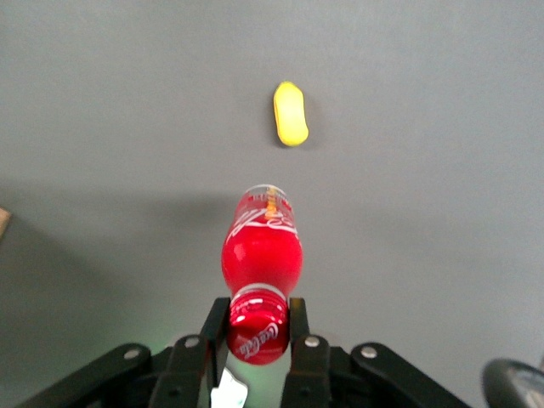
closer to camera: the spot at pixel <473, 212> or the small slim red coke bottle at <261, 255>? small slim red coke bottle at <261, 255>
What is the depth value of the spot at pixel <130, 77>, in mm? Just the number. 447
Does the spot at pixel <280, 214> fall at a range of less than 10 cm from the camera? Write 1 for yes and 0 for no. 0
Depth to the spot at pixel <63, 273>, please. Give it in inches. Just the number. 20.9
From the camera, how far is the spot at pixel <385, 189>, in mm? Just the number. 520
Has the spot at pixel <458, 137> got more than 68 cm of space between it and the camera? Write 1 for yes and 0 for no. 0
